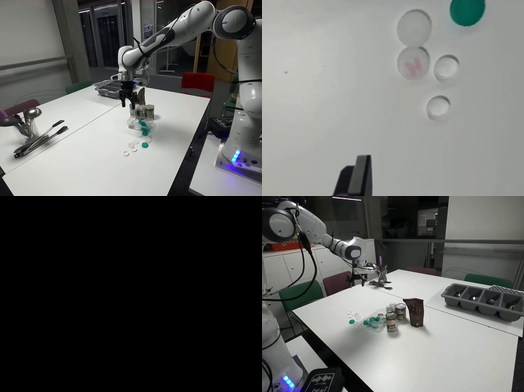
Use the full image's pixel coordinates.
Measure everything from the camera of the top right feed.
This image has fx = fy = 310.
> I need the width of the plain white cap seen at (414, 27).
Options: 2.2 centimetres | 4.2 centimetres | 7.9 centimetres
4.2 centimetres
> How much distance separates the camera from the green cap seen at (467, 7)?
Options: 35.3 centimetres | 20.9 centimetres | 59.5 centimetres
35.3 centimetres
